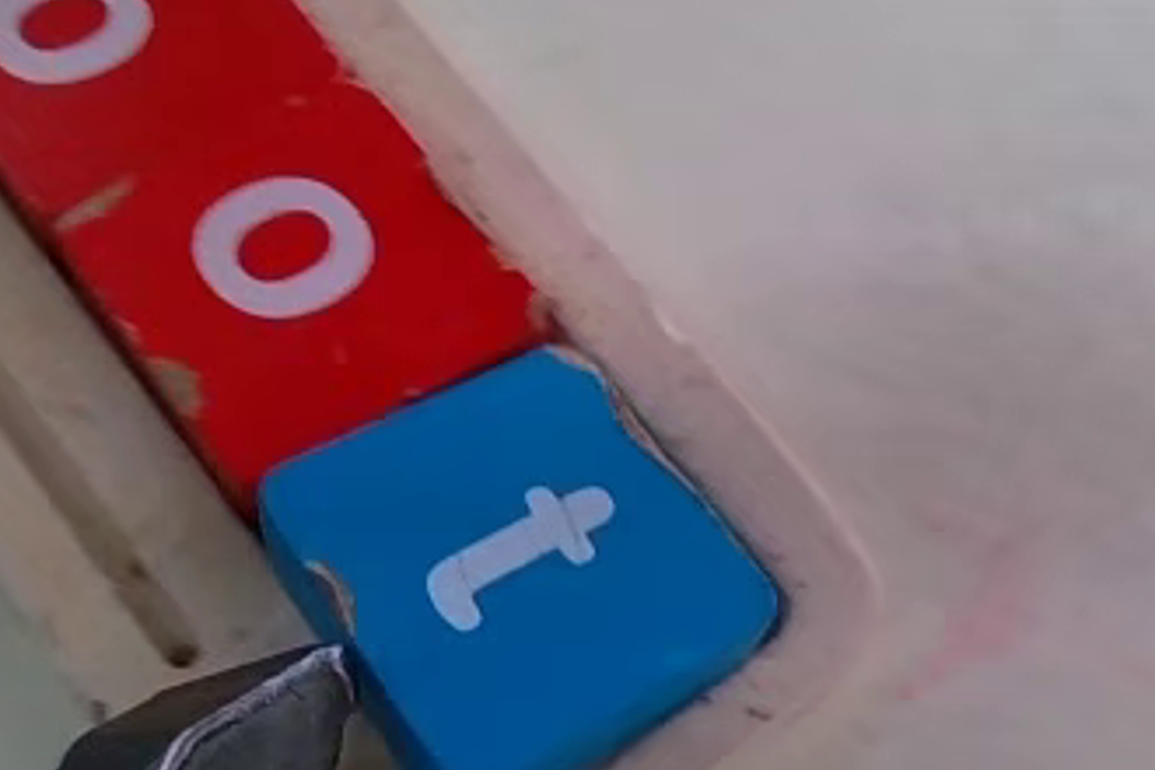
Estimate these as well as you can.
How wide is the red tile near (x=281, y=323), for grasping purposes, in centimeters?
2.9

